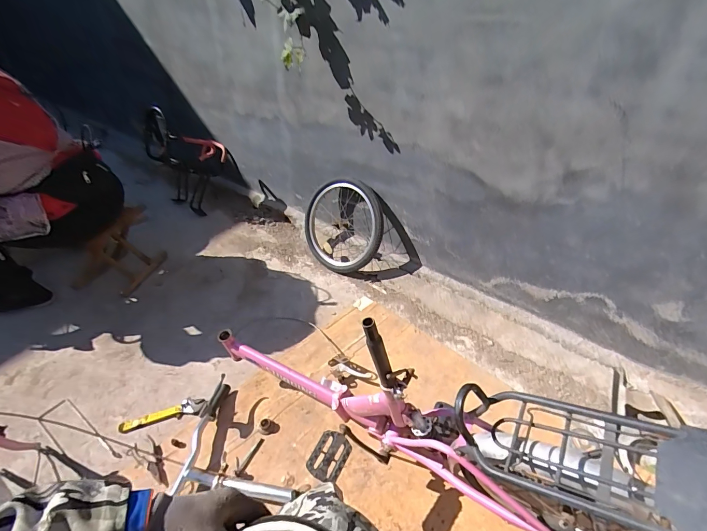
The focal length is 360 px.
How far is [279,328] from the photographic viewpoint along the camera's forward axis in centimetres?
135.8

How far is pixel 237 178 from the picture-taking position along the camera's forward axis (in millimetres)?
1957

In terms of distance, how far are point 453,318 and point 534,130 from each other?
2.336 ft

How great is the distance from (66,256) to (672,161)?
2.099m

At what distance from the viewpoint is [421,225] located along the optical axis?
1.457m

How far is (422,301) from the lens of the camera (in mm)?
1466

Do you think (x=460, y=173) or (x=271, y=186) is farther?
(x=271, y=186)

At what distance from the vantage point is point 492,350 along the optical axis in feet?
4.252

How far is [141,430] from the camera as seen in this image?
1.041m

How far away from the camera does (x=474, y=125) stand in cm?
115.1

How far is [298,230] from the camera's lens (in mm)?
1828

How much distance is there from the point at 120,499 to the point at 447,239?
48.99 inches

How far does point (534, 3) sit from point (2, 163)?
1525 mm

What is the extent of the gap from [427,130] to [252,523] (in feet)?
3.795

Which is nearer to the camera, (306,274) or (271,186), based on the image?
(306,274)

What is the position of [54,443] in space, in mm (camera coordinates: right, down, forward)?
(-851, 505, 1019)

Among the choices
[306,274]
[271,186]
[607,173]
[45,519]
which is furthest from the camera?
[271,186]

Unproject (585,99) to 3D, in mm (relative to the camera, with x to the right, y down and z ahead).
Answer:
(611, -437, 941)

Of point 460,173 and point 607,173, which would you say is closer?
point 607,173

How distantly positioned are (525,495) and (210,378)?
94.2 centimetres

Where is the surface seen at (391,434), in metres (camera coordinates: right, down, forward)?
(0.092, 0.414, 0.879)

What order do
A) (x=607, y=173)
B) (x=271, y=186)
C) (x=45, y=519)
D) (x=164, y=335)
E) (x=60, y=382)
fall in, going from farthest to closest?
(x=271, y=186)
(x=164, y=335)
(x=60, y=382)
(x=607, y=173)
(x=45, y=519)

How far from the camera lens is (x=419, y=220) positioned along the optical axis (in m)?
1.457
